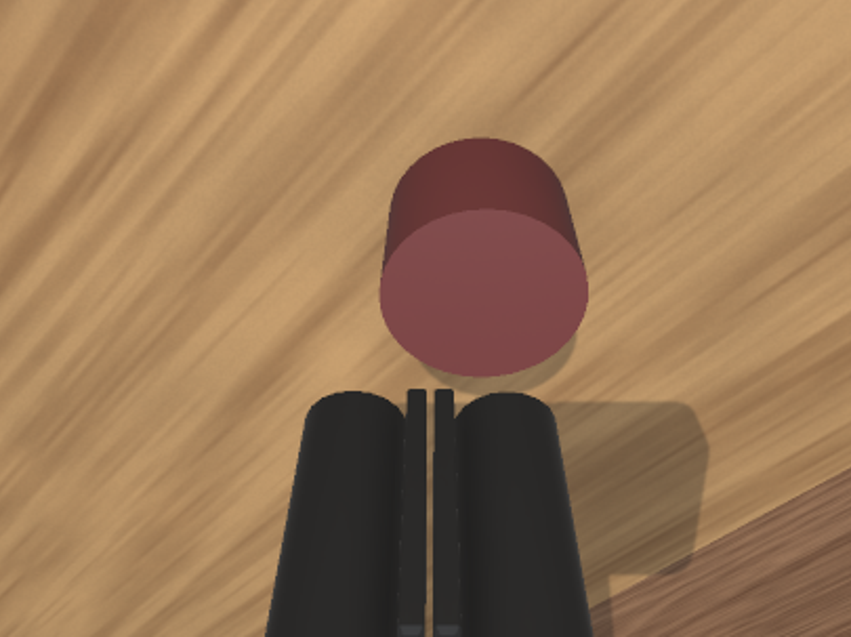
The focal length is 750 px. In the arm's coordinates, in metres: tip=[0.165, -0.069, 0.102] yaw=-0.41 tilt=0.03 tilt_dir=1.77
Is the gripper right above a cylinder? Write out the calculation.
Cylinder: at (482, 259)
Going straight down, the gripper lands at: (435, 246)
Gap right in the image ≈ 0.007 m
Gap up in the image ≈ -0.002 m
Image right, in the arm's axes = (cos(yaw), sin(yaw)) = (cos(-0.41), sin(-0.41)) = (0.917, -0.399)
Image up, in the arm's axes = (-sin(yaw), cos(yaw)) = (0.399, 0.917)
Move = gap right × image right + gap up × image up = 0.007 × (0.917, -0.399) + (-0.002) × (0.399, 0.917) = (0.006, -0.005) m
Goal = tip + move = (0.165, -0.069) + (0.006, -0.005) = (0.171, -0.074) m
Distance to move = √(0.006² + (-0.005)²) = 0.008 m
Lined up (within 0.02 m)? 0.008 < 0.02, so yes
